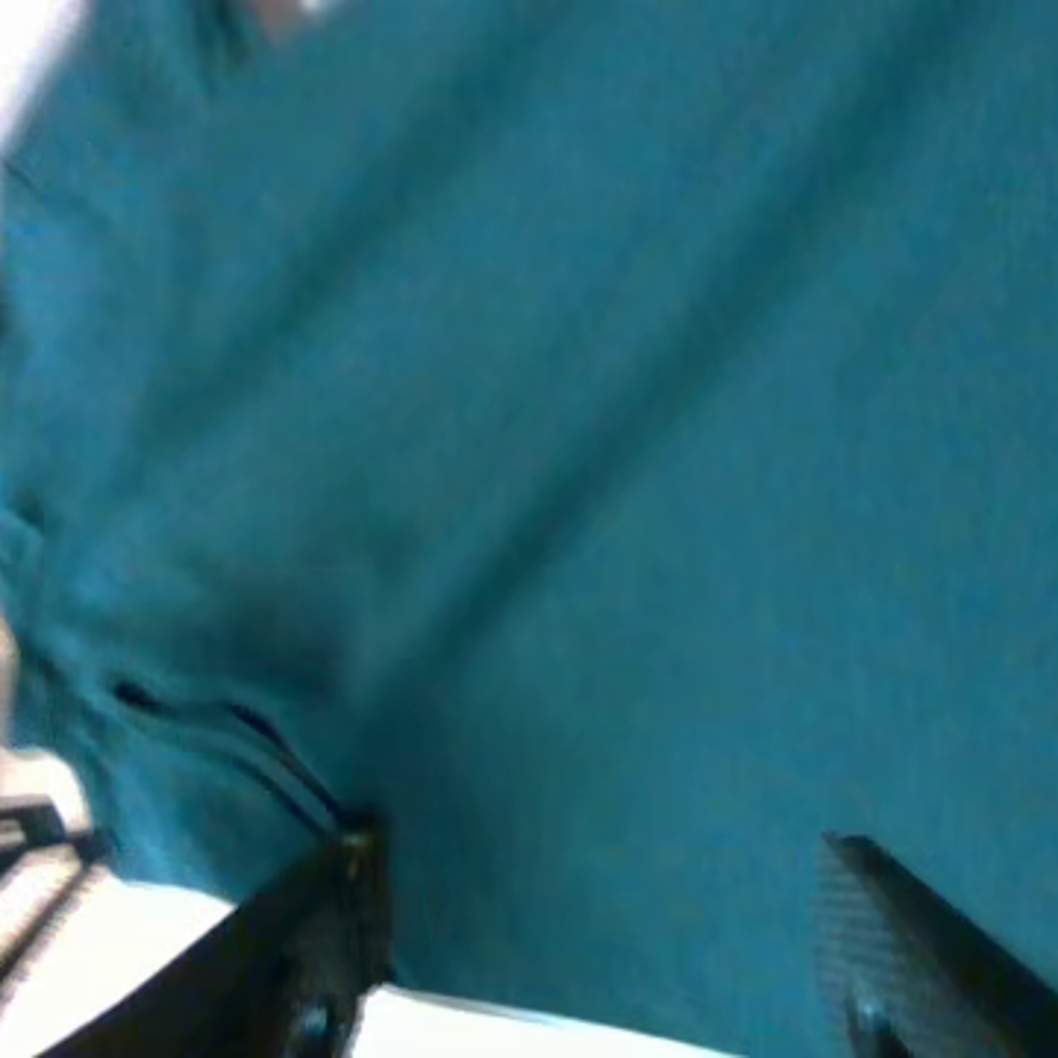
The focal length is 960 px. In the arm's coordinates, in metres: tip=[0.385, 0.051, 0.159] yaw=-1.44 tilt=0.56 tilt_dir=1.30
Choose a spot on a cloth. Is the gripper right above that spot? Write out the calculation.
Cloth: pixel (730, 427)
Going straight down, the gripper lands at: (945, 535)
Offset right in the picture ~ -0.059 m
Offset up in the picture ~ 0.024 m
Picture right, in the arm's axes = (cos(yaw), sin(yaw)) = (cos(-1.44), sin(-1.44)) = (0.130, -0.991)
Picture up, in the arm's axes = (-sin(yaw), cos(yaw)) = (0.991, 0.130)
Move = offset right * picture right + offset up * picture up = -0.059 * (0.130, -0.991) + 0.024 * (0.991, 0.130) = (0.016, 0.062) m
Target = tip + move = (0.385, 0.051) + (0.016, 0.062) = (0.401, 0.113) m
Distance to move = sqrt(0.016**2 + 0.062**2) = 0.064 m
Lined up (within 0.02 m)? 0.064 >= 0.02, so no
